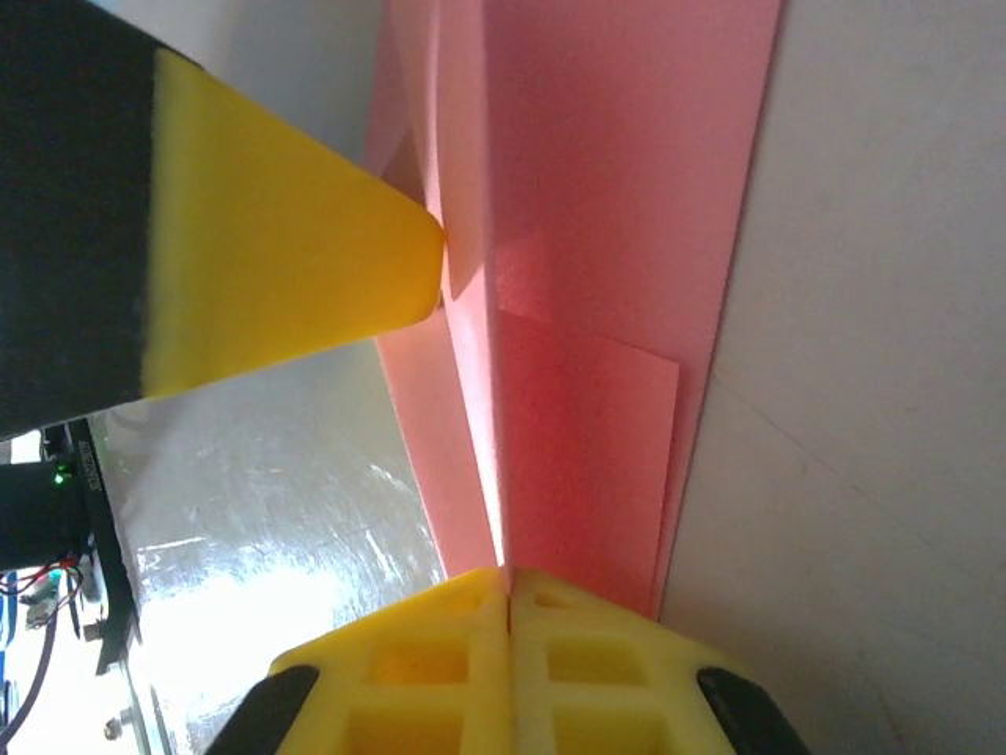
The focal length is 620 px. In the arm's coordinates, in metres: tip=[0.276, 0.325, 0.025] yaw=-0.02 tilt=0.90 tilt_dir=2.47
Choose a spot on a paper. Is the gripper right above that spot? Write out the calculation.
Paper: at (598, 236)
Spot straight below the gripper: (562, 581)
Gap right in the image ≈ 0.008 m
Gap up in the image ≈ 0.056 m
Image right, in the arm's axes = (cos(yaw), sin(yaw)) = (cos(-0.02), sin(-0.02)) = (1.000, -0.020)
Image up, in the arm's axes = (-sin(yaw), cos(yaw)) = (0.020, 1.000)
Move = gap right × image right + gap up × image up = 0.008 × (1.000, -0.020) + 0.056 × (0.020, 1.000) = (0.009, 0.056) m
Target = tip + move = (0.276, 0.325) + (0.009, 0.056) = (0.285, 0.381) m
Distance to move = √(0.009² + 0.056²) = 0.057 m
Lined up (within 0.02 m)? 0.057 ≥ 0.02, so no
